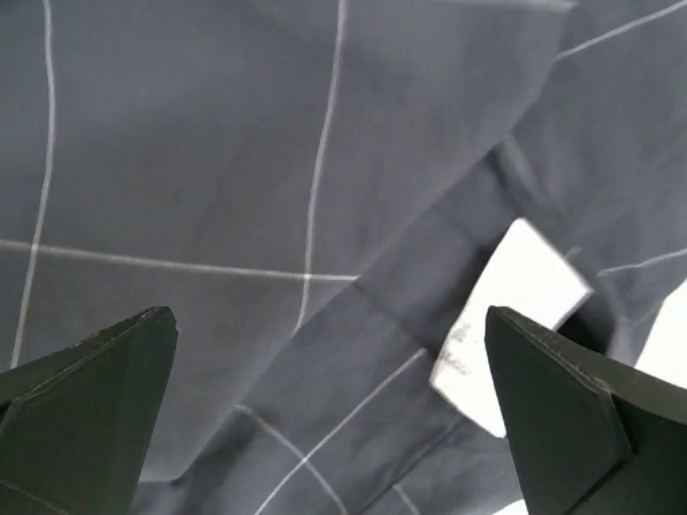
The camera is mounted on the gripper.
If I tell a helper to swap the pillowcase near (249, 133) with the white label near (524, 274), in which direction would they carry the pillowcase near (249, 133) across the image, right or left? -> right
In which direction, leftward or rightward from the camera, would a sideways sweep of the white label near (524, 274) bring it into contact with the pillowcase near (249, 133)? -> leftward
Treating the image as a 2D array with row 0 at the bottom, is the pillowcase near (249, 133) in a higher-numbered row than the white label near (524, 274)? -> yes
After rotating the image 180 degrees, would the white label near (524, 274) be shown higher than the pillowcase near (249, 133)? -> yes
